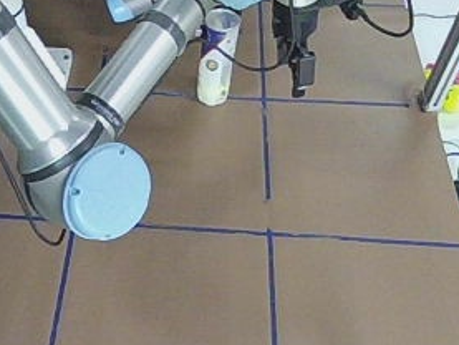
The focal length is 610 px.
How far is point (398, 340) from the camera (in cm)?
110.1
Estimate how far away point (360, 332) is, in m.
1.11
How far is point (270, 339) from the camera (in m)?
1.10
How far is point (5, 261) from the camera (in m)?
1.19
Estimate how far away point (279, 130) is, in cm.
139.9
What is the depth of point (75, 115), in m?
0.71
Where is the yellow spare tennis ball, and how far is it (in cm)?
(456, 98), 154.8 cm
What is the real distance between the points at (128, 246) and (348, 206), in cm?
46.8
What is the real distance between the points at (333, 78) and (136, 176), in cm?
96.0
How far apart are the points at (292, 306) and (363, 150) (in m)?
0.45
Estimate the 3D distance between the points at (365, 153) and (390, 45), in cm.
40.4
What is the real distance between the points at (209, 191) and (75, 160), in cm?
64.3
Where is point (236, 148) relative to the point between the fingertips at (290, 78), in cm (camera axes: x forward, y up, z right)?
26.6, -8.4, -6.3
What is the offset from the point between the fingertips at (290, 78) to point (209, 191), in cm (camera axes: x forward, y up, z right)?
19.6, -18.7, -12.9
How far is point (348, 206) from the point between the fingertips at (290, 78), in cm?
32.1
